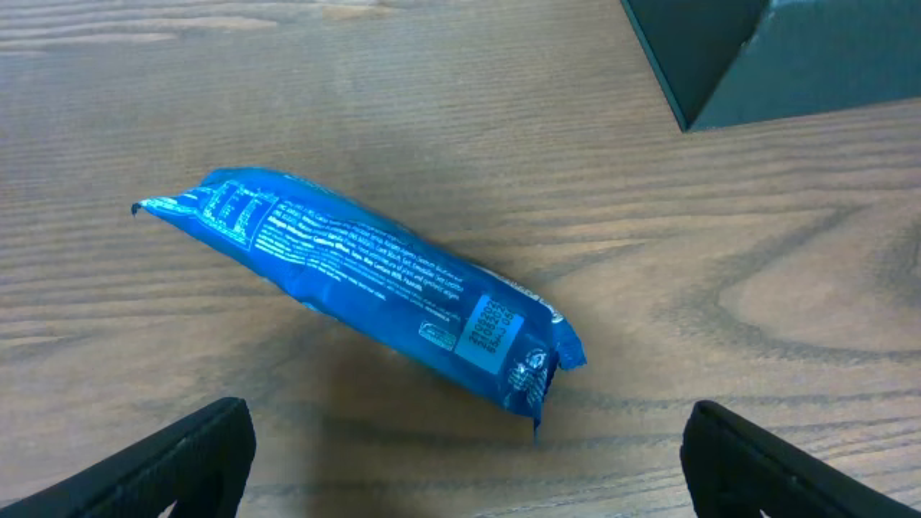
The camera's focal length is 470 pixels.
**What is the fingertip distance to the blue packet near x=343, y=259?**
9.8 centimeters from the fingertips.

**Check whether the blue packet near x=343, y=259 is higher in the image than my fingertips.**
Yes.

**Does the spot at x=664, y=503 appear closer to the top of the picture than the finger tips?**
No.

